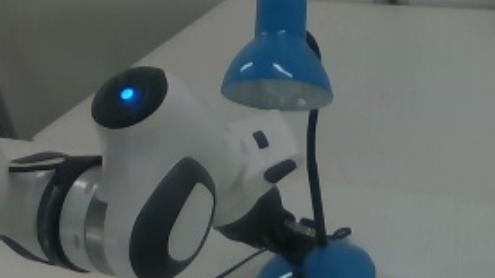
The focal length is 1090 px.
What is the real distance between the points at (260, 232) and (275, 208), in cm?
2.7
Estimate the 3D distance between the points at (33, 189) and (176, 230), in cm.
13.4
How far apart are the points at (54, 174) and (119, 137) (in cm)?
8.8
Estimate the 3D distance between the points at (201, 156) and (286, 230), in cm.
17.7
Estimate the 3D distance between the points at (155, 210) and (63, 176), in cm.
10.0
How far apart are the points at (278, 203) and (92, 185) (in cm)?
21.8
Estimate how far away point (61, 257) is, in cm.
94.7
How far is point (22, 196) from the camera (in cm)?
92.8
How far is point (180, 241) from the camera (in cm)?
92.6
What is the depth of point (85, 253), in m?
0.93
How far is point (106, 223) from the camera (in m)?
0.91
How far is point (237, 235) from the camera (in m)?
1.08
